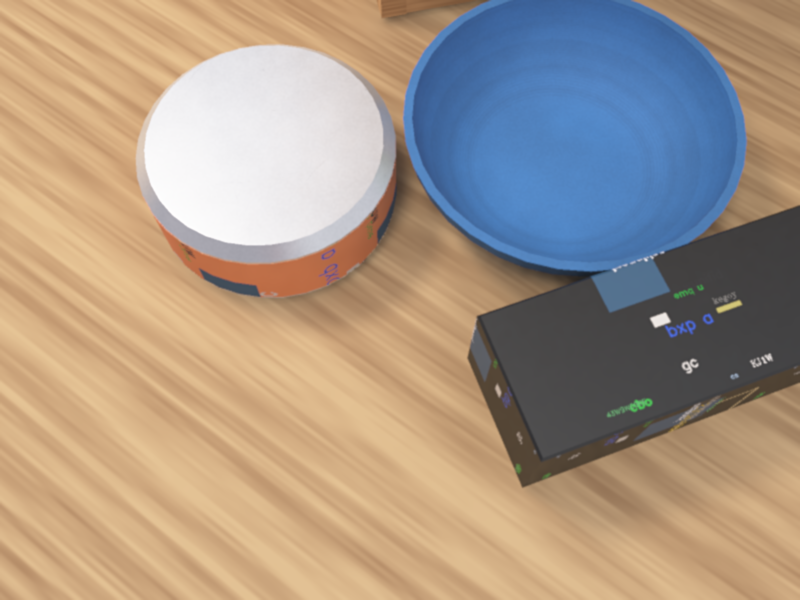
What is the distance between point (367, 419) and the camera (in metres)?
0.26

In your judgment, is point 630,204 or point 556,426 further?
point 630,204

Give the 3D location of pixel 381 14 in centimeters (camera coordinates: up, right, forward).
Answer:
(11.3, -0.7, 32.2)

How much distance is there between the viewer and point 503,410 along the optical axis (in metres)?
0.24

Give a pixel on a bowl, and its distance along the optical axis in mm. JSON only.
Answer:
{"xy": [573, 132], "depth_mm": 301}

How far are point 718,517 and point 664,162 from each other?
12.4 centimetres

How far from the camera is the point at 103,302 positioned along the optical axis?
277 mm

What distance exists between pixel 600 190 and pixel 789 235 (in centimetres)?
6.8

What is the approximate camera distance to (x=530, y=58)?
30.5 cm

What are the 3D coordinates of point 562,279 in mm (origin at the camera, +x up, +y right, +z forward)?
(7, 56, 281)

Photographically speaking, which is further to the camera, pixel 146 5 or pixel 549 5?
pixel 146 5

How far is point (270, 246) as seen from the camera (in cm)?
24.7

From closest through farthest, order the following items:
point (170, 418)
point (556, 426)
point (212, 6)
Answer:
point (556, 426) < point (170, 418) < point (212, 6)

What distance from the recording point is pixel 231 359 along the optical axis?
0.27m

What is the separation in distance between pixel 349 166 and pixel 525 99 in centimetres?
8.6

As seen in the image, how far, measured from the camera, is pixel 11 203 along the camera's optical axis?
0.29 metres

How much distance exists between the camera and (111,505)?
0.820 feet
